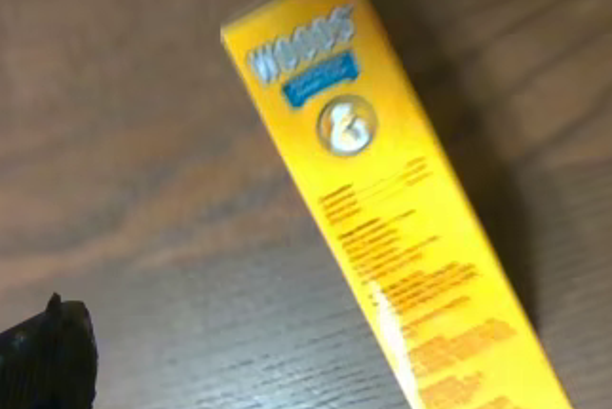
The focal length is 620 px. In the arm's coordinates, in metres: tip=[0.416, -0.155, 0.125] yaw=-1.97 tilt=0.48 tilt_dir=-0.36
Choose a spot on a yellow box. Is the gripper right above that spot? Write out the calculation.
Yellow box: pixel (320, 69)
Spot straight below the gripper: (403, 271)
Offset right in the image ~ -0.023 m
Offset up in the image ~ 0.055 m
Image right, in the arm's axes = (cos(yaw), sin(yaw)) = (cos(-1.97), sin(-1.97)) = (-0.389, -0.921)
Image up, in the arm's axes = (-sin(yaw), cos(yaw)) = (0.921, -0.389)
Move = offset right * image right + offset up * image up = -0.023 * (-0.389, -0.921) + 0.055 * (0.921, -0.389) = (0.060, 0.000) m
Goal = tip + move = (0.416, -0.155) + (0.060, 0.000) = (0.476, -0.155) m
Length of the move = sqrt(0.060**2 + 0.000**2) = 0.060 m
Lined up (within 0.02 m)? 0.060 >= 0.02, so no
